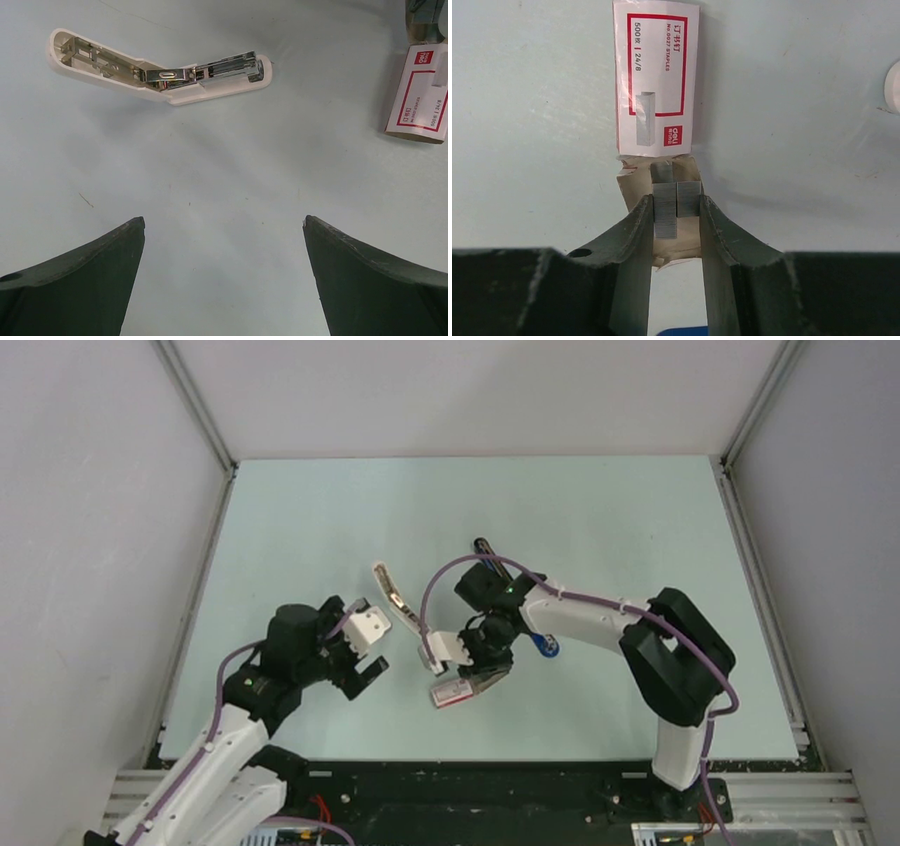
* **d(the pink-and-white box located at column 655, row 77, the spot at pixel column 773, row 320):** 11 centimetres.
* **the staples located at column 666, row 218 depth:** 15 centimetres.
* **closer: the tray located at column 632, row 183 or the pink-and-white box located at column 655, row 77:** The pink-and-white box.
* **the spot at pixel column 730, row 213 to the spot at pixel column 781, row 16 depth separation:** 4 centimetres.
